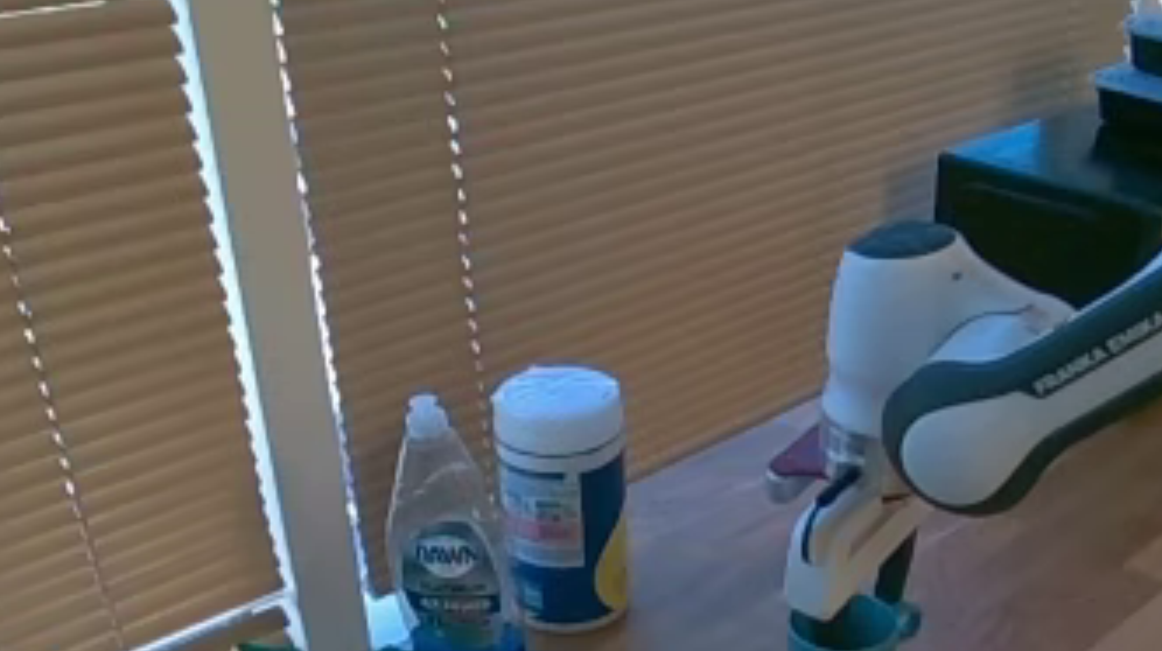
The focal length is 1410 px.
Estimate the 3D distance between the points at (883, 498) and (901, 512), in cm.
4.7
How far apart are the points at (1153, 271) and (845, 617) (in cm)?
37.0
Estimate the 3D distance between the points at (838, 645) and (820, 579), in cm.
10.3
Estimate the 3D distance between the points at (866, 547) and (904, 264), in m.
0.215
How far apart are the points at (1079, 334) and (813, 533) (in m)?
0.247
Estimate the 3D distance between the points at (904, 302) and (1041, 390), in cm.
13.7
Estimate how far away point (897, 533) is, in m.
1.044
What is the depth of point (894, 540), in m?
1.043
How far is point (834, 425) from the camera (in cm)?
96.8
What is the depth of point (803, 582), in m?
0.974
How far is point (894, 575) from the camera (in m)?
1.112
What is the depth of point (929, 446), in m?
0.827
